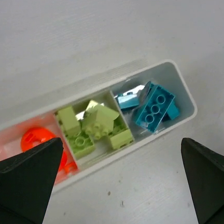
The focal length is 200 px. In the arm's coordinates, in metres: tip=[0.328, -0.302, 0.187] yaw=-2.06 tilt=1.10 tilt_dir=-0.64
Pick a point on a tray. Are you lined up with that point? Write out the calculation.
Tray: at (189, 96)
Going straight down, the gripper lands at: (97, 150)
Offset right in the image ≈ 0.133 m
Offset up in the image ≈ 0.081 m
Image right, in the arm's axes = (cos(yaw), sin(yaw)) = (cos(-2.06), sin(-2.06)) = (-0.470, -0.883)
Image up, in the arm's axes = (-sin(yaw), cos(yaw)) = (0.883, -0.470)
Move = offset right * image right + offset up * image up = 0.133 * (-0.470, -0.883) + 0.081 * (0.883, -0.470) = (0.009, -0.156) m
Goal = tip + move = (0.328, -0.302) + (0.009, -0.156) = (0.337, -0.458) m
Distance to move = sqrt(0.009^2 + (-0.156)^2) = 0.156 m
Lined up (within 0.02 m)? 0.156 >= 0.02, so no
